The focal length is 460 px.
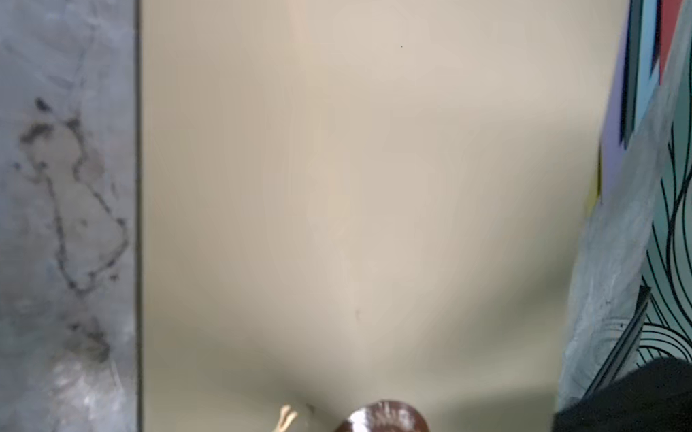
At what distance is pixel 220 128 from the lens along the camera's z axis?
0.084 meters

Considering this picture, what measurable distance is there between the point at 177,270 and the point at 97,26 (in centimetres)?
4.1

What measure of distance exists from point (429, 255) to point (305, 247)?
0.104 ft

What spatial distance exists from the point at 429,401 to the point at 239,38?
101mm

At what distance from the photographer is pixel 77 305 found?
0.072 metres

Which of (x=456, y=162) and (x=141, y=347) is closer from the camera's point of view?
(x=141, y=347)

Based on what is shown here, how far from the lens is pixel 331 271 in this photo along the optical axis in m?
0.102

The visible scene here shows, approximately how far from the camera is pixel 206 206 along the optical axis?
0.086 meters

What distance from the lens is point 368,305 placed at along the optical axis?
0.356ft

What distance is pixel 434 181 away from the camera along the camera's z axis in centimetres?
10.9

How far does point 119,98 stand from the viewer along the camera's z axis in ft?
0.245

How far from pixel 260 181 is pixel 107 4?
0.121ft

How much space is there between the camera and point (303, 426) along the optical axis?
112 mm

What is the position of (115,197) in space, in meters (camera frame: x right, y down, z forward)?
(-0.040, -0.003, 0.076)

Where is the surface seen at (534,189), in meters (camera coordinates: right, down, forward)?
(0.045, -0.005, 0.121)

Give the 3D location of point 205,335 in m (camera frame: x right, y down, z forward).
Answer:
(-0.030, 0.023, 0.091)

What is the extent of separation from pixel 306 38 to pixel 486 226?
0.059 m

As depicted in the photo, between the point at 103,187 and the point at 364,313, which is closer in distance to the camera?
the point at 103,187

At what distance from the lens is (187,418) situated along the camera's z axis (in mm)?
92

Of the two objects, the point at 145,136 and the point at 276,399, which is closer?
the point at 145,136
